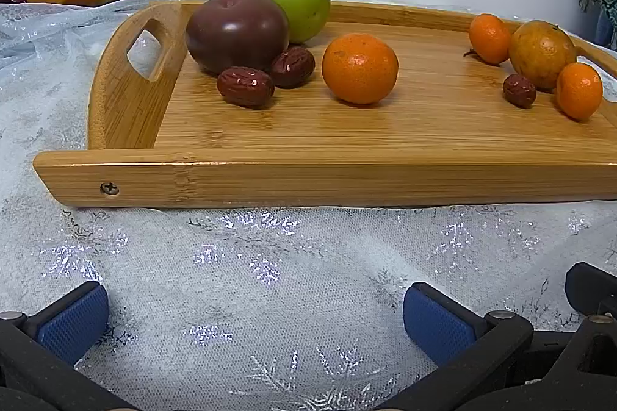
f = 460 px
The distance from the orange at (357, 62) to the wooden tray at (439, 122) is six centimetres.
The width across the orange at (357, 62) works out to four centimetres.
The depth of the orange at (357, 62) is twenty-three centimetres.
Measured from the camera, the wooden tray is twenty-four centimetres away.
